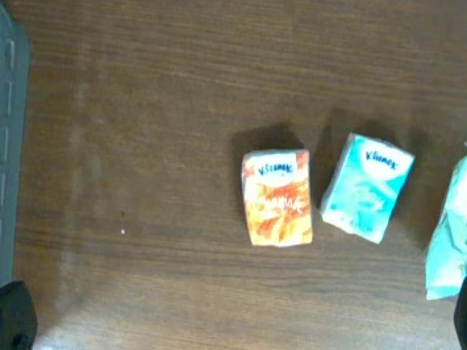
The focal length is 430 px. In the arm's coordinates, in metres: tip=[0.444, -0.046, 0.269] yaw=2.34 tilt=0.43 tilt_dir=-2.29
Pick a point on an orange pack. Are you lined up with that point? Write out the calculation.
Orange pack: at (275, 170)
Where the gripper would land: (259, 186)
Gap right in the image ≈ 0.013 m
Gap up in the image ≈ 0.013 m
Image right, in the arm's axes = (cos(yaw), sin(yaw)) = (cos(2.34), sin(2.34)) = (-0.696, 0.718)
Image up, in the arm's axes = (-sin(yaw), cos(yaw)) = (-0.718, -0.696)
Move = gap right × image right + gap up × image up = 0.013 × (-0.696, 0.718) + 0.013 × (-0.718, -0.696) = (-0.018, 0.000) m
Goal = tip + move = (0.444, -0.046) + (-0.018, 0.000) = (0.426, -0.046) m
Length of the move = √((-0.018)² + 0.000²) = 0.018 m
Lined up (within 0.02 m)? 0.018 < 0.02, so yes
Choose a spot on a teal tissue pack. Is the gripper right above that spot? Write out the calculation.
Teal tissue pack: at (374, 166)
Where the gripper would land: (259, 186)
Gap right in the image ≈ 0.090 m
Gap up in the image ≈ 0.017 m
Image right, in the arm's axes = (cos(yaw), sin(yaw)) = (cos(2.34), sin(2.34)) = (-0.696, 0.718)
Image up, in the arm's axes = (-sin(yaw), cos(yaw)) = (-0.718, -0.696)
Move = gap right × image right + gap up × image up = 0.090 × (-0.696, 0.718) + 0.017 × (-0.718, -0.696) = (-0.075, 0.053) m
Goal = tip + move = (0.444, -0.046) + (-0.075, 0.053) = (0.369, 0.007) m
Length of the move = √((-0.075)² + 0.053²) = 0.092 m
Lined up (within 0.02 m)? 0.092 ≥ 0.02, so no
